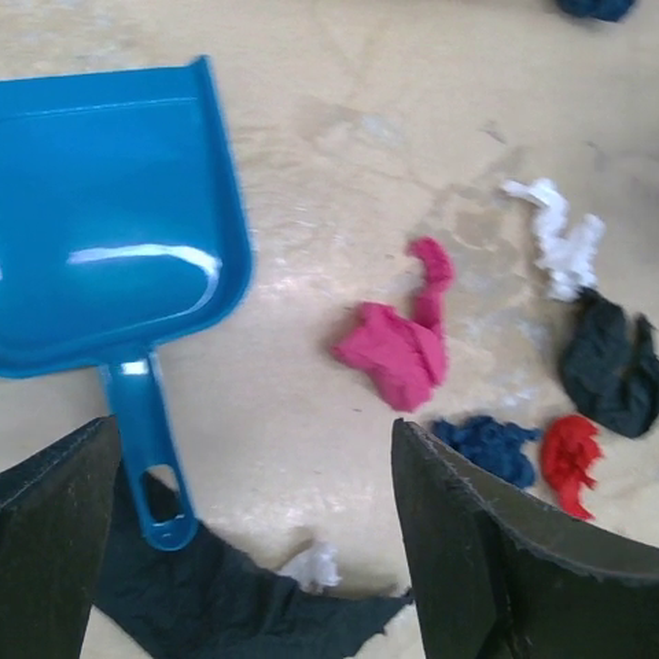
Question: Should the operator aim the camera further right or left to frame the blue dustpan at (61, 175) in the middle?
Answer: left

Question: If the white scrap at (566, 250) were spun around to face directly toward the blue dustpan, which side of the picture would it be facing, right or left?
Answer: left

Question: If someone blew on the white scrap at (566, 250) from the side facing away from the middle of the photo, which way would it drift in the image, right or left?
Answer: left

